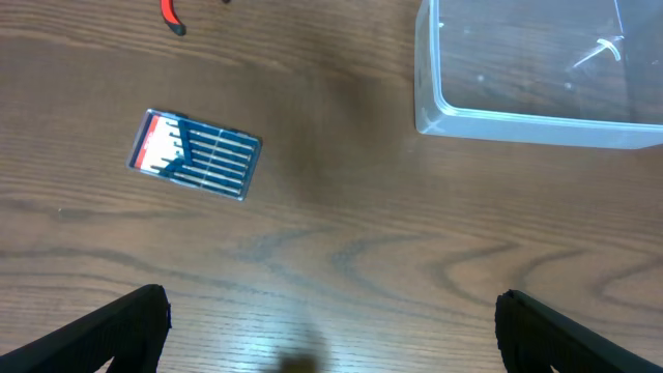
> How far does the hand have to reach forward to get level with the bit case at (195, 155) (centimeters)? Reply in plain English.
Along the tool axis, the bit case at (195, 155) sits beyond the tool tip by 27.8 cm.
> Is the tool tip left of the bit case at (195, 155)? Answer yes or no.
no
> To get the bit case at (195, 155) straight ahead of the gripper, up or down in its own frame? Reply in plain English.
For pointing at the bit case at (195, 155), the required vertical shift in the gripper frame is down.
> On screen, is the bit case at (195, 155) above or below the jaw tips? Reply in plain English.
In the camera image, the bit case at (195, 155) is above the jaw tips.
